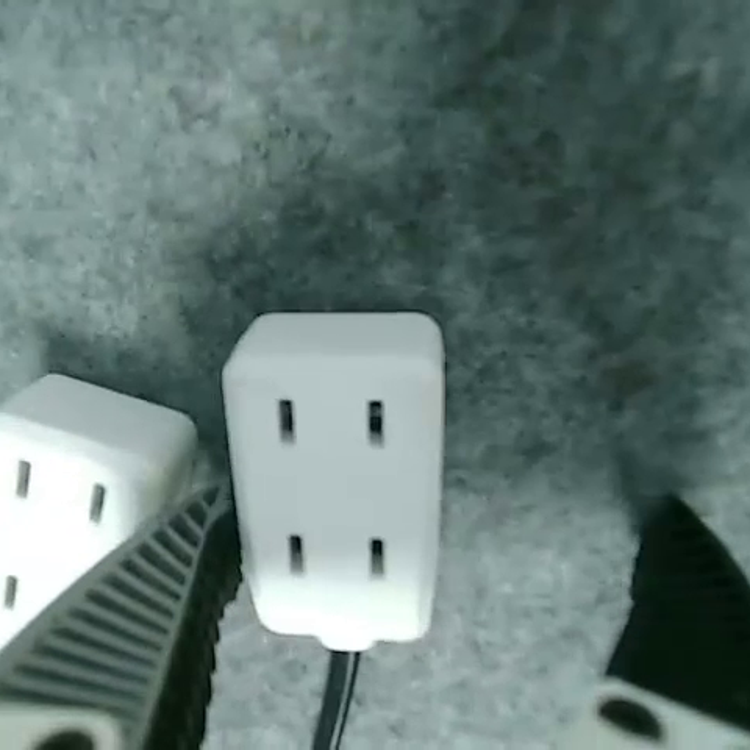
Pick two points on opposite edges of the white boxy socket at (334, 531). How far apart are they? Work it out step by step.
Physical size ≈ 3.3 cm
Edge pixels: (239, 531), (439, 531)
Size in the image = 439 - 239 = 200 px
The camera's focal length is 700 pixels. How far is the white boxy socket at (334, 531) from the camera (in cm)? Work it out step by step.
Depth = focal length × physical size / size in the image = 700 × 3.3 / 200 = 11.6 cm
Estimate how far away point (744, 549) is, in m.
0.126
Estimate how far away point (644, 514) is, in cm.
12.6
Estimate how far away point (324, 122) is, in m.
0.109
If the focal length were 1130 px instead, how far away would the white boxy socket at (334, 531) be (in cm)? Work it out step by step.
Depth = focal length × physical size / size in the image = 1130 × 3.3 / 200 = 18.6 cm
